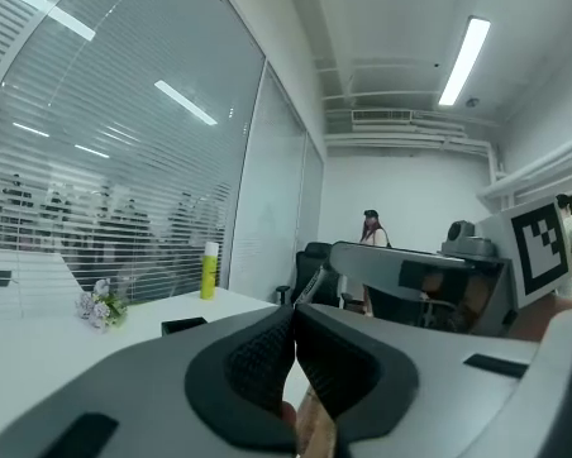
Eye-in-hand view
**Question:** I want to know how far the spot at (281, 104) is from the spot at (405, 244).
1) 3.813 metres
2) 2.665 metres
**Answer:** 2)

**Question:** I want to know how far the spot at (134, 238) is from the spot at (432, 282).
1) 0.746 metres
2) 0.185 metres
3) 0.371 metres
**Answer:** 1)

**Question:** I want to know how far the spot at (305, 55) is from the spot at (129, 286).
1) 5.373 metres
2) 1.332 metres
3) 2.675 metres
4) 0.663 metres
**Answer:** 3)

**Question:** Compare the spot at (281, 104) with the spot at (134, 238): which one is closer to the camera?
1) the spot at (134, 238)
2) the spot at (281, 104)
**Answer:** 1)

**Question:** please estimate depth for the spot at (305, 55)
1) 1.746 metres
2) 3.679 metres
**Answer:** 1)

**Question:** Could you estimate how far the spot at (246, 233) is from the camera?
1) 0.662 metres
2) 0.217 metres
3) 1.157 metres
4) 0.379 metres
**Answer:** 3)

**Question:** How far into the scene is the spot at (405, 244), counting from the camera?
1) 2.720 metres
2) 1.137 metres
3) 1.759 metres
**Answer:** 1)

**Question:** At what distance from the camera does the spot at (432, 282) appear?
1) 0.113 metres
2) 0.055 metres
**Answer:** 1)

